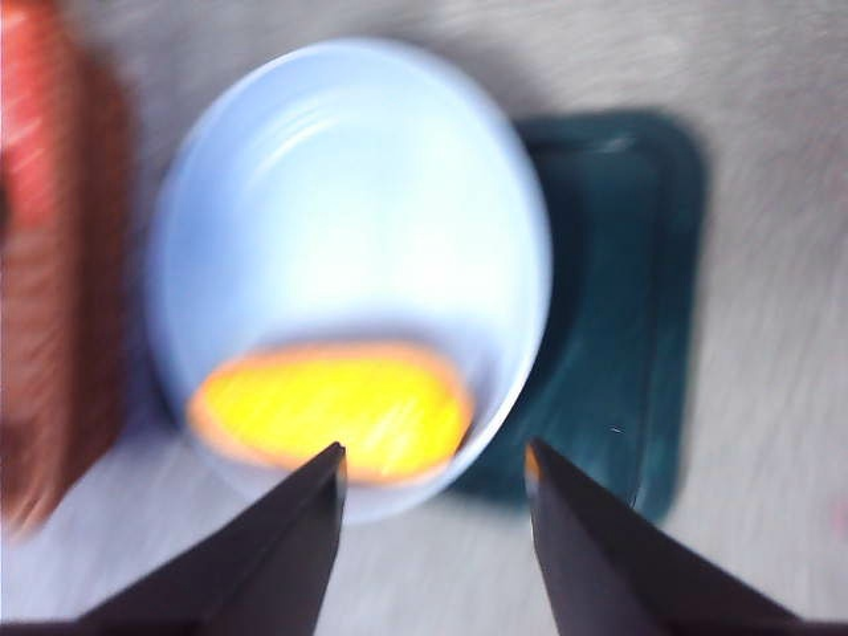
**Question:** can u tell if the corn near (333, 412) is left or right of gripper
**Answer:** The answer is left.

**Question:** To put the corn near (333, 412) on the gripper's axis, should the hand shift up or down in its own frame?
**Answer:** It's down.

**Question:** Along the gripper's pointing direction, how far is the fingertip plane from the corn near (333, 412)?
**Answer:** The corn near (333, 412) is 94 millimetres ahead.

